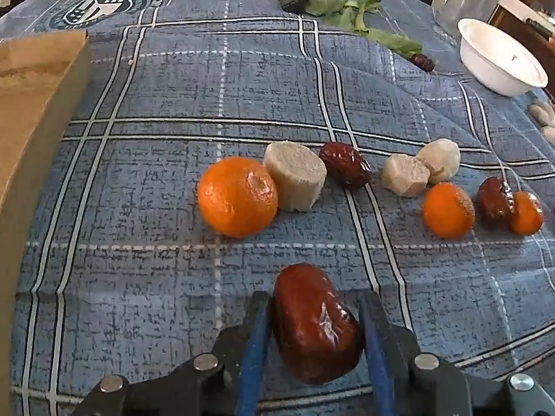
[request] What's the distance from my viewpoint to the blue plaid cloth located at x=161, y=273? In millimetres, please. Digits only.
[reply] 122
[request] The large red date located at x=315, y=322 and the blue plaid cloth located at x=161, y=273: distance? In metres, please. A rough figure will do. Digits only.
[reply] 0.07
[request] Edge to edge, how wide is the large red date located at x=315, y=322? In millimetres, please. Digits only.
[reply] 28
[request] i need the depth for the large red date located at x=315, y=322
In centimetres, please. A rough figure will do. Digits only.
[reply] 10
